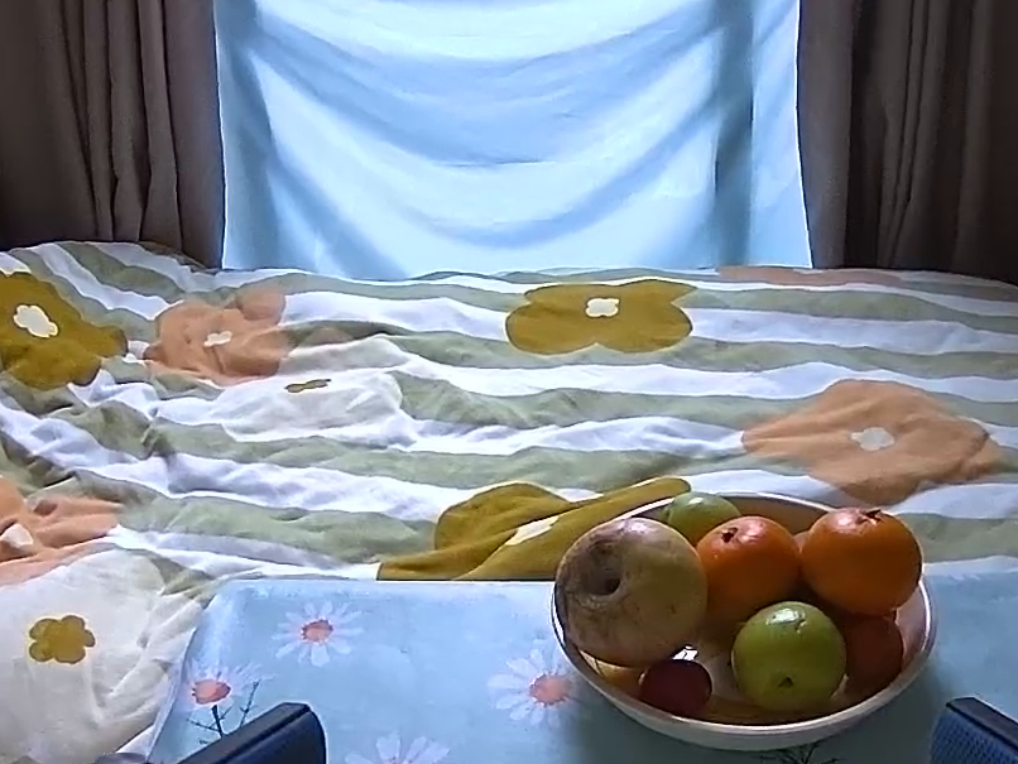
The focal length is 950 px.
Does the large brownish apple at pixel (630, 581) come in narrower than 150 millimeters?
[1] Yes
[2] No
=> [1] Yes
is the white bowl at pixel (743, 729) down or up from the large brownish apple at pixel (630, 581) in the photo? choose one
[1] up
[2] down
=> [2] down
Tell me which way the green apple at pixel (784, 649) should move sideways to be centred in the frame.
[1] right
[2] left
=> [2] left
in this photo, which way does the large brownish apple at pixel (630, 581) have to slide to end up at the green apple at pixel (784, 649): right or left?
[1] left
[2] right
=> [2] right
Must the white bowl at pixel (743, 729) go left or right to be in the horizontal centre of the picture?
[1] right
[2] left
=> [2] left
